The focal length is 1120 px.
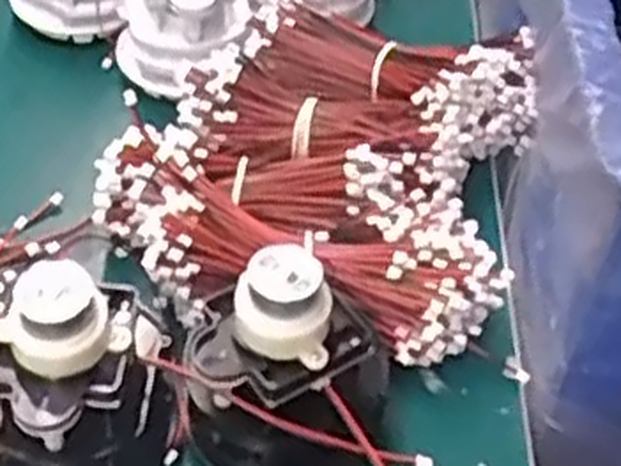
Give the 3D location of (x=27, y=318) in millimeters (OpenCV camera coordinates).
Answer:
(-87, 26, 341)

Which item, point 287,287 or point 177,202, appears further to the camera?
point 177,202

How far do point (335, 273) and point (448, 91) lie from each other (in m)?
0.100

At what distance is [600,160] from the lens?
344 mm

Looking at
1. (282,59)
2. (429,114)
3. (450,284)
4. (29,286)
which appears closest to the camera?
(29,286)

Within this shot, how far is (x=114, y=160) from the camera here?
0.447 m

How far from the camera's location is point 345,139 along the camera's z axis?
47.6cm

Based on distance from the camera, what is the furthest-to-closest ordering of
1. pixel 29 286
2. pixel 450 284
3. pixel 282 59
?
pixel 282 59
pixel 450 284
pixel 29 286

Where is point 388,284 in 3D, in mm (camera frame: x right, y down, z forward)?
(29, 19, 417)

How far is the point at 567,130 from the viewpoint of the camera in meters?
0.380

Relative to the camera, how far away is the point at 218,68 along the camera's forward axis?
0.491m

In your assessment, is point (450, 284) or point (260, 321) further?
point (450, 284)

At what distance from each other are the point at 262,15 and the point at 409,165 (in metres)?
0.114

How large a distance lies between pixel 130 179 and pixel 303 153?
79mm

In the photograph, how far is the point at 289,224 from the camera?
0.446 m

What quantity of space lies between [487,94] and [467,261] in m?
0.091

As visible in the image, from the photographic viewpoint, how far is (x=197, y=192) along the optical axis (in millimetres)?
428

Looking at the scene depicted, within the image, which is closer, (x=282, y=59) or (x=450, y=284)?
(x=450, y=284)

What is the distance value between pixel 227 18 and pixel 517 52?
0.443 feet

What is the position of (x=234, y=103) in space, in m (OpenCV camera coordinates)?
(-0.033, -0.056, 0.478)

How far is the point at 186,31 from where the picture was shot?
0.510 meters

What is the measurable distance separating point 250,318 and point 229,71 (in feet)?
0.537

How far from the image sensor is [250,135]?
478 mm
